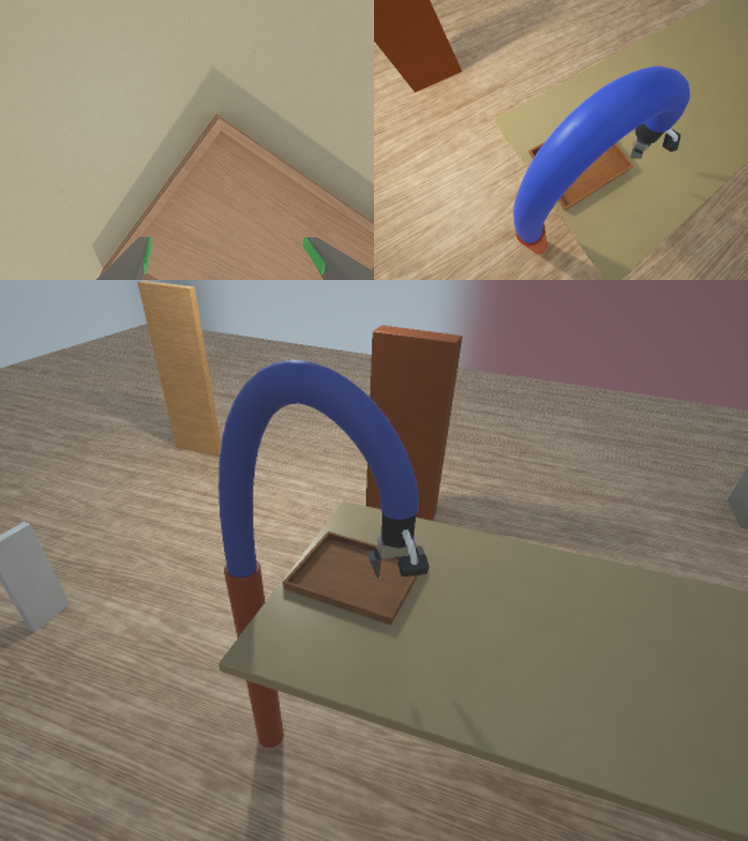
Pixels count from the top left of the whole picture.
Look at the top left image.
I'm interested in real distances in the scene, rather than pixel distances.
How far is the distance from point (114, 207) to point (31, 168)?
97mm

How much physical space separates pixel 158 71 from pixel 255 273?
25.7 cm

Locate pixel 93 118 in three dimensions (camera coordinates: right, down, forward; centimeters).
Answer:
(-9.0, -2.1, 20.2)

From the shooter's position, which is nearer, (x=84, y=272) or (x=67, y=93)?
(x=67, y=93)

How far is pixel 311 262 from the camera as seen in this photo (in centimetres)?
24.5

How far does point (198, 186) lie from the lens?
219 millimetres

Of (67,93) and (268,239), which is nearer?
(67,93)

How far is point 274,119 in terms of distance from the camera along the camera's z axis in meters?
0.198

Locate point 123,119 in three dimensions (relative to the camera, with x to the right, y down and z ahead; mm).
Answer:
(-61, -20, 202)

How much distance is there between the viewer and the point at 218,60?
18.3cm

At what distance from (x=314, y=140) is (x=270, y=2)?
0.428 ft

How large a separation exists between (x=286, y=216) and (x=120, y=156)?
0.620ft

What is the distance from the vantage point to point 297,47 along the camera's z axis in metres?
0.178

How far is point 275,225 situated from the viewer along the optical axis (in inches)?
9.09

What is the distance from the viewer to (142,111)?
19.9 cm

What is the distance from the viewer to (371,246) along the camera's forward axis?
0.774 feet

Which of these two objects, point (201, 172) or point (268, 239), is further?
point (268, 239)
